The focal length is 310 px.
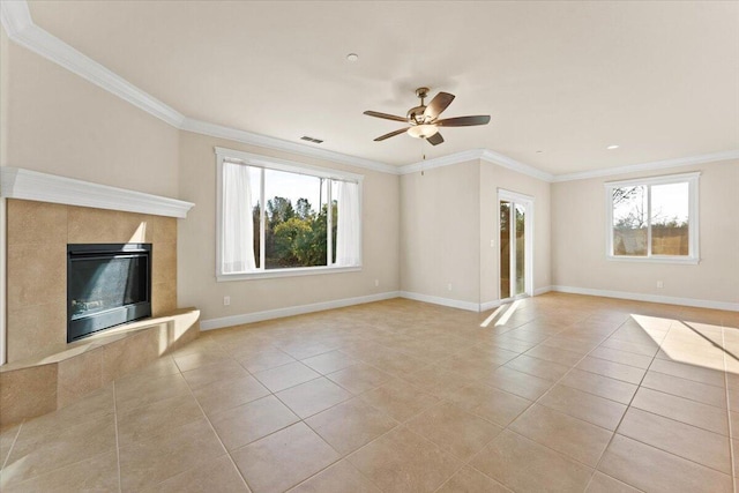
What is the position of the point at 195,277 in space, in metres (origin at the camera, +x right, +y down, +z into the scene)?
(-2.29, 0.41, 4.14)

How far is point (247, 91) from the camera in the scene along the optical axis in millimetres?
3305

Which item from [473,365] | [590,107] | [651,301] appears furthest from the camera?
[651,301]

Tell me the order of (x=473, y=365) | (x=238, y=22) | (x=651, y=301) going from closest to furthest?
(x=238, y=22) → (x=473, y=365) → (x=651, y=301)

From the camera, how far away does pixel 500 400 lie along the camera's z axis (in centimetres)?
241

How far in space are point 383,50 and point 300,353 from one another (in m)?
3.02

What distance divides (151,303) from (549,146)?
6104 mm

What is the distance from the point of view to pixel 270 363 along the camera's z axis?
3131 millimetres

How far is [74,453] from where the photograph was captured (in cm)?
180

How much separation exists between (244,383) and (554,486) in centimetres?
229

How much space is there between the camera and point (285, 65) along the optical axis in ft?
9.25

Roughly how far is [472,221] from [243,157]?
12.6ft

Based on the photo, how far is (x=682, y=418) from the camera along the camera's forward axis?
2.15 meters

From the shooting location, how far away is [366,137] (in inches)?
185

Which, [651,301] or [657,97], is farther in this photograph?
[651,301]

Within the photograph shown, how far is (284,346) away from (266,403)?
1240mm

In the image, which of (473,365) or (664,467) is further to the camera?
(473,365)

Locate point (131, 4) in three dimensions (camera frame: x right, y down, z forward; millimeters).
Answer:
(-1606, -1633, 2111)

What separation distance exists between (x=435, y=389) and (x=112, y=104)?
405cm

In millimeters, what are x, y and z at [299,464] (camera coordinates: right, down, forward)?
(-387, 1208, 1734)

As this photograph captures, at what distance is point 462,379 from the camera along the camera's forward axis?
2775mm

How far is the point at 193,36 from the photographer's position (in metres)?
2.44

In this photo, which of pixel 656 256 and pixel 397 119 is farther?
pixel 656 256
